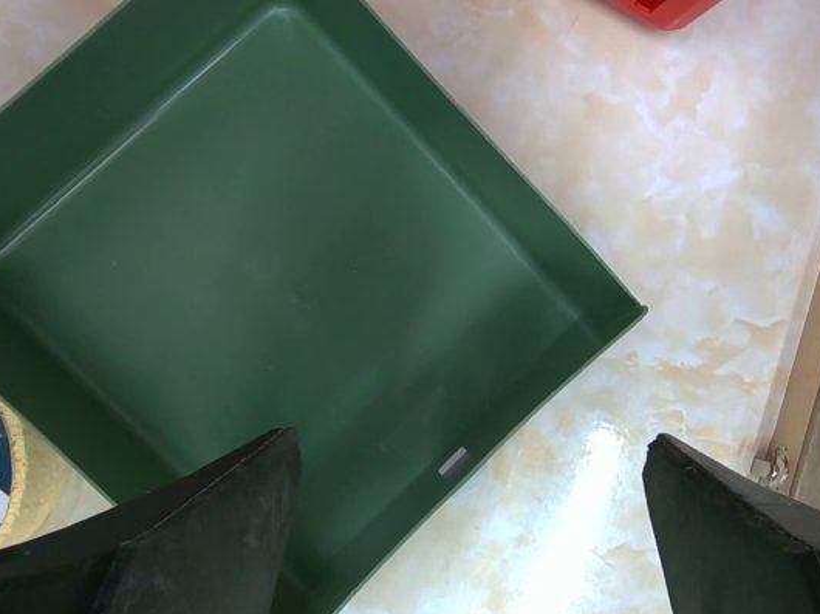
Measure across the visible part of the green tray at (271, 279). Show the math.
True size ≈ 19.9 cm
Edges: (50, 68), (463, 485)
Apparent size = √((463 - 50)² + (485 - 68)²) = 587 px
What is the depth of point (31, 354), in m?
0.236
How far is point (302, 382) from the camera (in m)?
0.265
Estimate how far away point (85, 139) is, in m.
0.237
